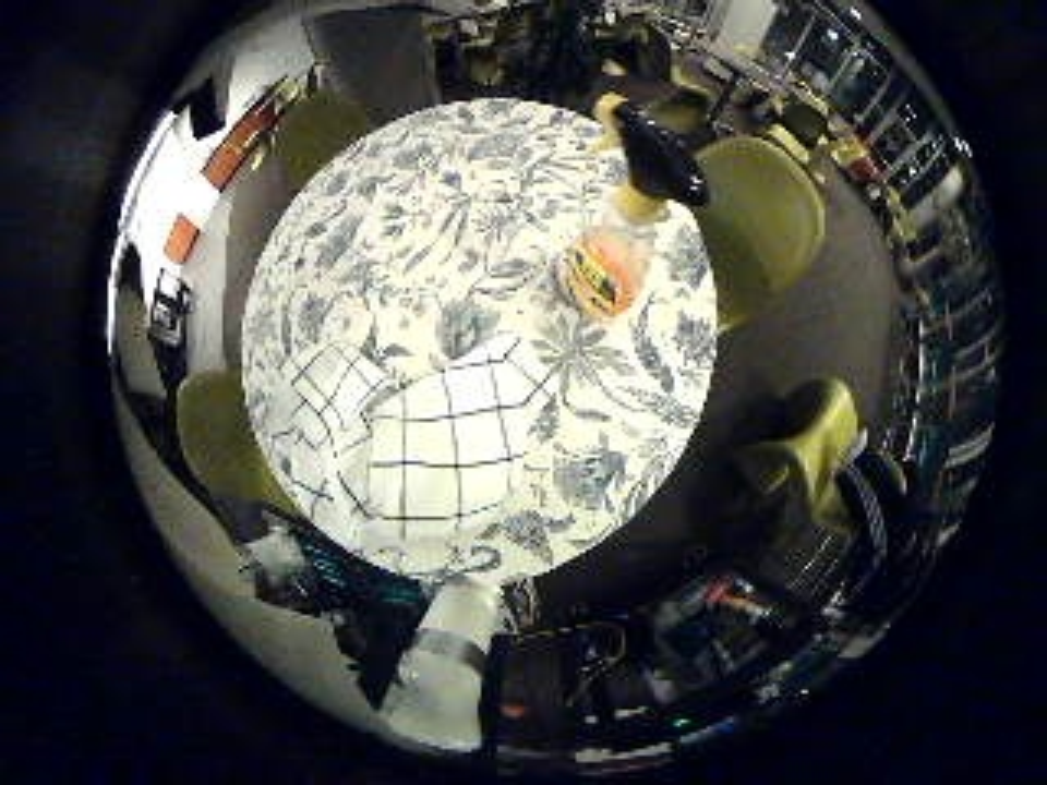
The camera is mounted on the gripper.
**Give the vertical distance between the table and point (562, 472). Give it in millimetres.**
0 mm.

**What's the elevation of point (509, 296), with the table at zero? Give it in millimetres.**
0 mm.

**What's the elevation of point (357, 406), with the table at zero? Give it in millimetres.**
54 mm.

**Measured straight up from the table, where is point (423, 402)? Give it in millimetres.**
23 mm.

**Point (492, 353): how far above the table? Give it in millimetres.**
15 mm.

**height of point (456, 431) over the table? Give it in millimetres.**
26 mm.

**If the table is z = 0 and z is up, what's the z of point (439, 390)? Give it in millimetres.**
22 mm.

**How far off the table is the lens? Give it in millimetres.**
302 mm.

